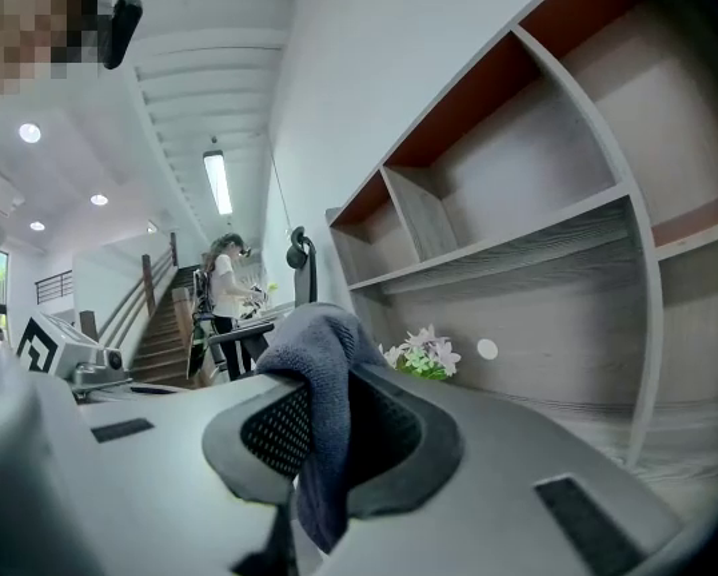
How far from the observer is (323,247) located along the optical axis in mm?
1076

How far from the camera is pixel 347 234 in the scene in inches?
25.56

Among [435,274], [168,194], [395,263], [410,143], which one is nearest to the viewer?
[410,143]

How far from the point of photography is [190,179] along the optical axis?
5.854 feet

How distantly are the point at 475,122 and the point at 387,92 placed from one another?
29.8 centimetres

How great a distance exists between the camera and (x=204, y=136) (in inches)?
53.07

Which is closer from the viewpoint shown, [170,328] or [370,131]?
[370,131]

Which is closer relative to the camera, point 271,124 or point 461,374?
point 461,374

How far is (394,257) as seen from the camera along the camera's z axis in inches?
23.78

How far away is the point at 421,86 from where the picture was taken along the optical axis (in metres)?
0.326

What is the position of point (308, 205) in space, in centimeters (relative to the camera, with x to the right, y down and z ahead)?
(-29.1, -48.6, 110.0)

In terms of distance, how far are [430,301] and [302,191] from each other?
102.8 centimetres

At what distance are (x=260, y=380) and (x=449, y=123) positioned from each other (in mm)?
417

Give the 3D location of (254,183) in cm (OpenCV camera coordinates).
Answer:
(-146.4, -145.3, 238.7)

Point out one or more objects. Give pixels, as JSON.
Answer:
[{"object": "cloth", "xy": [319, 398]}]

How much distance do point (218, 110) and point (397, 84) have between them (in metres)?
1.891

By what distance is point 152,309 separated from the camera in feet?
8.826

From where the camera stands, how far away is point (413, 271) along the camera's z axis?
14.59 inches
